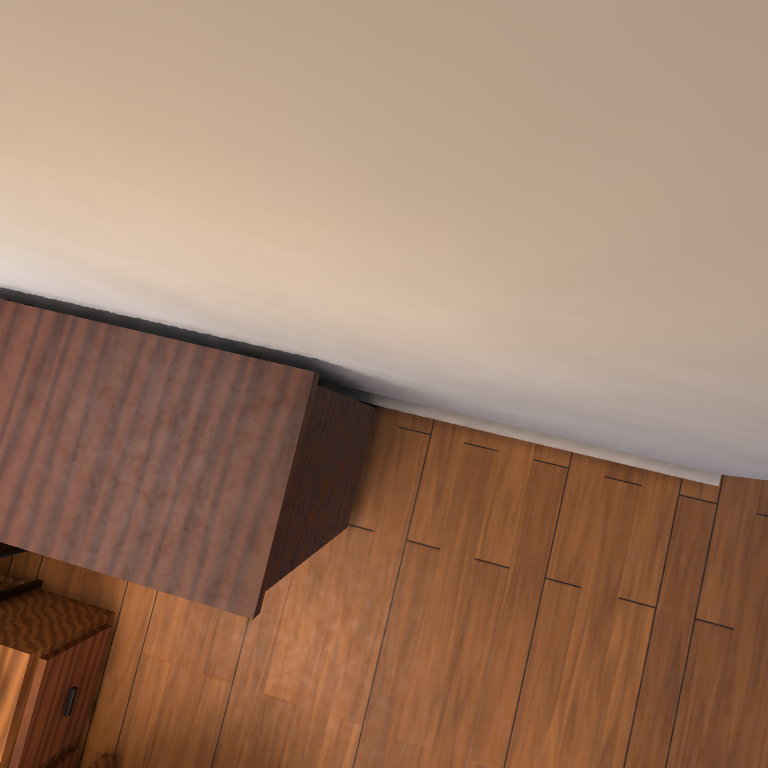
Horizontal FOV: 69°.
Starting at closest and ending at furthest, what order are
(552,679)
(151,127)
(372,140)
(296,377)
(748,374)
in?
(372,140) → (151,127) → (748,374) → (296,377) → (552,679)

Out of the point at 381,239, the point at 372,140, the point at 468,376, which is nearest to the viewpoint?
the point at 372,140

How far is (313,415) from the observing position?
51.04 inches

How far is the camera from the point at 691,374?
465mm

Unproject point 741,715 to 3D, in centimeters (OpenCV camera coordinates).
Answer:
(121.8, 112.9, 191.1)

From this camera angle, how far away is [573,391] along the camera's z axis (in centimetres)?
73.8

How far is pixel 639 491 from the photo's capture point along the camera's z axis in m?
2.02

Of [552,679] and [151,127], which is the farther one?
[552,679]

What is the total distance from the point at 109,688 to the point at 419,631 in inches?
49.23

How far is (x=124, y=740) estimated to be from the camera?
2178mm

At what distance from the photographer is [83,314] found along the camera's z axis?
5.193 feet

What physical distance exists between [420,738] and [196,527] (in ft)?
4.68

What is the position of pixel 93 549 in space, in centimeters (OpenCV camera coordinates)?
(-61.0, 34.7, 117.7)

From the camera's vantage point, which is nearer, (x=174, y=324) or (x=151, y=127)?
(x=151, y=127)

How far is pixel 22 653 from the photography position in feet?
5.89

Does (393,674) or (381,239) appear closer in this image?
(381,239)

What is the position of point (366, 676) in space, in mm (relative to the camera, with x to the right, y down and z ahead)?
(-65, 1087, 2084)

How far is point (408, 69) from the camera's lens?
159 millimetres

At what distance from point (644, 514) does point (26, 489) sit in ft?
6.24

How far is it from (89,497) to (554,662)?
5.447ft

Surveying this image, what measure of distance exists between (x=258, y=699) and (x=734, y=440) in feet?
6.46

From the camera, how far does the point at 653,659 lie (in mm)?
1964

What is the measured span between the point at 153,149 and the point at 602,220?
0.668 feet
